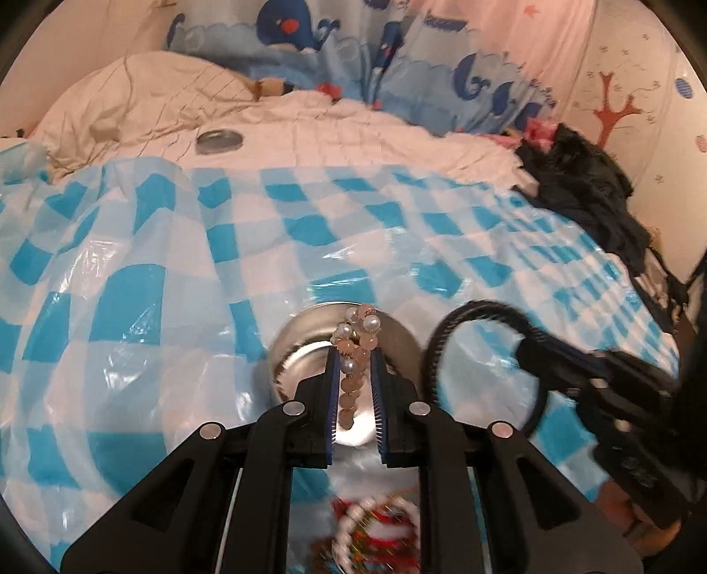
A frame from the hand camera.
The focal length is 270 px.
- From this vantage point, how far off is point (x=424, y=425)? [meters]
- about 0.069 meters
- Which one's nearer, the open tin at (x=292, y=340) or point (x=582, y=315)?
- the open tin at (x=292, y=340)
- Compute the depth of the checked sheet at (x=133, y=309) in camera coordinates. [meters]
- about 0.131 meters
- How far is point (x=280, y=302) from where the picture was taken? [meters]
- about 0.218 meters
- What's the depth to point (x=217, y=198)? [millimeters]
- about 297 millimeters
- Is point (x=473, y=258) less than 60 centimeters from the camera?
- yes
